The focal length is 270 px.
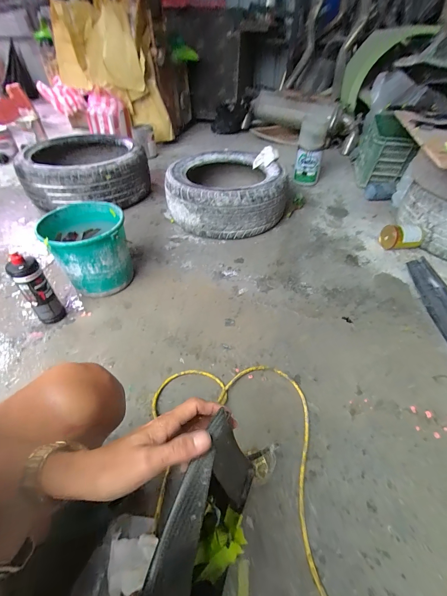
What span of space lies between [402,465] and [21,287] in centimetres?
112.7

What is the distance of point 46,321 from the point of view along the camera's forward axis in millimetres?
921

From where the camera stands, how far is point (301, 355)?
824 mm

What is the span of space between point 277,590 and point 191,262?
3.358 ft

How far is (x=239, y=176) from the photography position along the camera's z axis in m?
1.622

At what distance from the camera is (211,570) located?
32.3cm

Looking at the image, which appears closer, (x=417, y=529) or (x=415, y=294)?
(x=417, y=529)

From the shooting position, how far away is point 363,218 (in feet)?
4.965

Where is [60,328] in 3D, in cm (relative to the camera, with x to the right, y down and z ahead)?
(-56.2, 10.6, 91.6)

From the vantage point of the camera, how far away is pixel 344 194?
1739mm

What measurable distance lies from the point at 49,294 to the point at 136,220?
86.1 centimetres

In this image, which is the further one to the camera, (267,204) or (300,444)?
(267,204)

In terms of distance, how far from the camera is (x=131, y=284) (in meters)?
1.078

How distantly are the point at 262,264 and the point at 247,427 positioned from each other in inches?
27.73

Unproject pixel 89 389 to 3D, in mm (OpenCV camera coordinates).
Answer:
(-157, 107, 311)

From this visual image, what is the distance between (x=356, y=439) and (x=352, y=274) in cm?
69.7

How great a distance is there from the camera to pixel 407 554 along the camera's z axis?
1.690ft

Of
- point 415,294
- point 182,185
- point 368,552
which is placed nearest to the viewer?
point 368,552

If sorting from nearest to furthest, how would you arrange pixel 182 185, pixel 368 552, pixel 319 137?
1. pixel 368 552
2. pixel 182 185
3. pixel 319 137

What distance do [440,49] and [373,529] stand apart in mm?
2483

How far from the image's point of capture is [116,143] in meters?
1.801

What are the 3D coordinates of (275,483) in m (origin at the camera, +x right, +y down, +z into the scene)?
(0.112, 0.403, 0.578)

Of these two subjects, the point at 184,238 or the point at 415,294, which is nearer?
the point at 415,294
